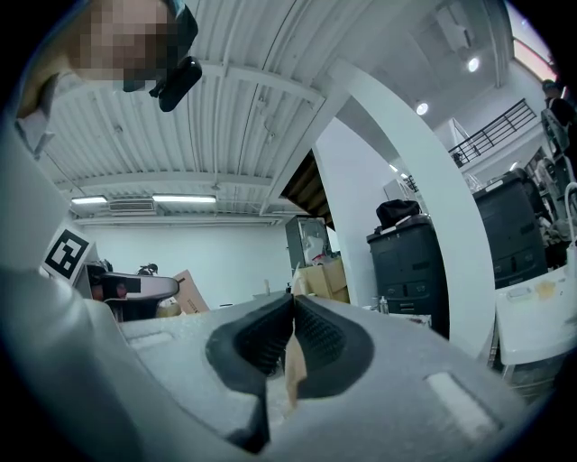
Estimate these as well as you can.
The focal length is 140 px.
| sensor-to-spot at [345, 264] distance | 1.21 m |
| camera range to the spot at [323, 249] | 2.14 m |
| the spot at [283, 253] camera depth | 3.89 m |
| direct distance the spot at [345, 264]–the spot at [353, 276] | 0.13 m |
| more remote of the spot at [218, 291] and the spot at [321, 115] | The spot at [218, 291] |
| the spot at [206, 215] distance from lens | 3.10 m |
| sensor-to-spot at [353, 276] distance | 1.13 m |
